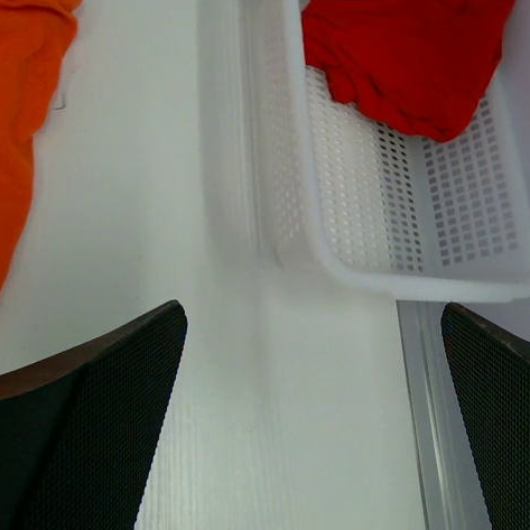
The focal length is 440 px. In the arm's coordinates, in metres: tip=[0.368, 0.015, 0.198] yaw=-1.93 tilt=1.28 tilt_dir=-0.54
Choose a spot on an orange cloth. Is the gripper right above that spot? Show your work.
Orange cloth: at (15, 34)
Going straight down, the gripper lands at: (173, 367)
Gap right in the picture ≈ -0.128 m
Gap up in the picture ≈ 0.187 m
Picture right, in the arm's axes = (cos(yaw), sin(yaw)) = (cos(-1.93), sin(-1.93)) = (-0.352, -0.936)
Picture up, in the arm's axes = (-sin(yaw), cos(yaw)) = (0.936, -0.352)
Move = gap right × picture right + gap up × picture up = -0.128 × (-0.352, -0.936) + 0.187 × (0.936, -0.352) = (0.220, 0.054) m
Target = tip + move = (0.368, 0.015) + (0.220, 0.054) = (0.588, 0.069) m
Length of the move = √(0.220² + 0.054²) = 0.227 m
Lined up (within 0.02 m)? 0.227 ≥ 0.02, so no
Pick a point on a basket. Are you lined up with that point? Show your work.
Basket: at (405, 216)
Going straight down, the gripper lands at: (173, 367)
Gap right in the picture ≈ 0.220 m
Gap up in the picture ≈ 0.169 m
Picture right, in the arm's axes = (cos(yaw), sin(yaw)) = (cos(-1.93), sin(-1.93)) = (-0.352, -0.936)
Picture up, in the arm's axes = (-sin(yaw), cos(yaw)) = (0.936, -0.352)
Move = gap right × picture right + gap up × picture up = 0.220 × (-0.352, -0.936) + 0.169 × (0.936, -0.352) = (0.081, -0.265) m
Target = tip + move = (0.368, 0.015) + (0.081, -0.265) = (0.449, -0.250) m
Length of the move = √(0.081² + (-0.265)²) = 0.277 m
Lined up (within 0.02 m)? 0.277 ≥ 0.02, so no
